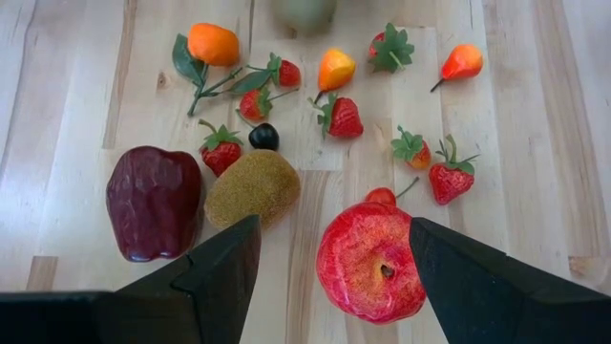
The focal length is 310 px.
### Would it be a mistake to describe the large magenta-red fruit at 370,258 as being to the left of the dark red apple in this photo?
yes

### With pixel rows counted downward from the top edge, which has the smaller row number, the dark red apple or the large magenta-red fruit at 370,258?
the dark red apple

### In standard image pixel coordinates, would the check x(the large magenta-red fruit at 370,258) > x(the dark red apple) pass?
yes

